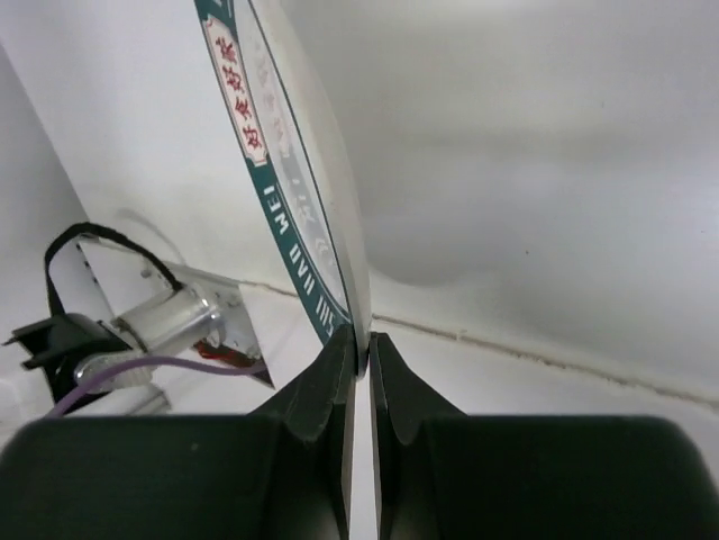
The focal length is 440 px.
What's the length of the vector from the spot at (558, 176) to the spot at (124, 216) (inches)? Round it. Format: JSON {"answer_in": 20}
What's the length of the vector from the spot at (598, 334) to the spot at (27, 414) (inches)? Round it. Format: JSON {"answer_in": 16}
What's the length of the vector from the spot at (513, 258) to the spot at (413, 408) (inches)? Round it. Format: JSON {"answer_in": 6}
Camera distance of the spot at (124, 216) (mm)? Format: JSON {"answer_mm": 523}
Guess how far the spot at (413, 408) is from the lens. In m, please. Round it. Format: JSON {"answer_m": 0.08}
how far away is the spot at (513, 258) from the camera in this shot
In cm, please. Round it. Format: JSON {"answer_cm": 22}
